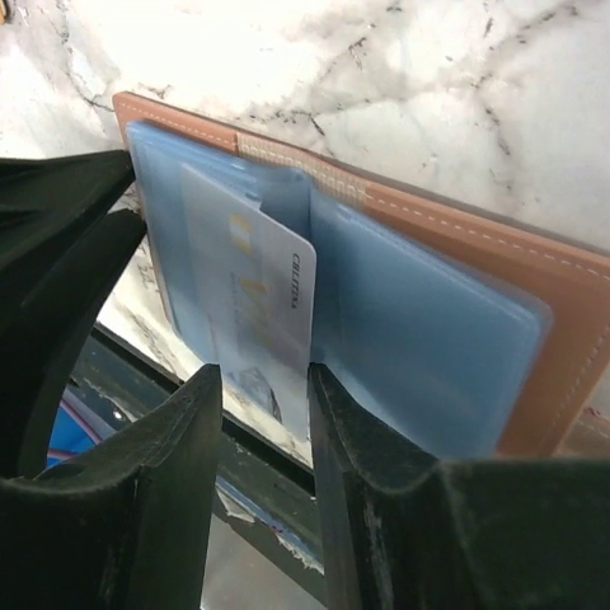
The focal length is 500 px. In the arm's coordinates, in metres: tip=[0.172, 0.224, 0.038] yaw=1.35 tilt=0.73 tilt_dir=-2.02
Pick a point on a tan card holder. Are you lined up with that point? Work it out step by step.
Tan card holder: pixel (595, 292)
Where the gripper would land if it went straight down: (279, 360)
Error right in the image ≈ 0.067 m
Error up in the image ≈ 0.052 m
Image right, in the arm's axes = (cos(yaw), sin(yaw)) = (cos(1.35), sin(1.35)) = (0.219, 0.976)
Image up, in the arm's axes = (-sin(yaw), cos(yaw)) = (-0.976, 0.219)
Move = error right × image right + error up × image up = 0.067 × (0.219, 0.976) + 0.052 × (-0.976, 0.219) = (-0.036, 0.077) m
New position = tip + move = (0.172, 0.224) + (-0.036, 0.077) = (0.136, 0.301) m
Distance to move = √((-0.036)² + 0.077²) = 0.085 m
Lined up (within 0.02 m)? 0.085 ≥ 0.02, so no
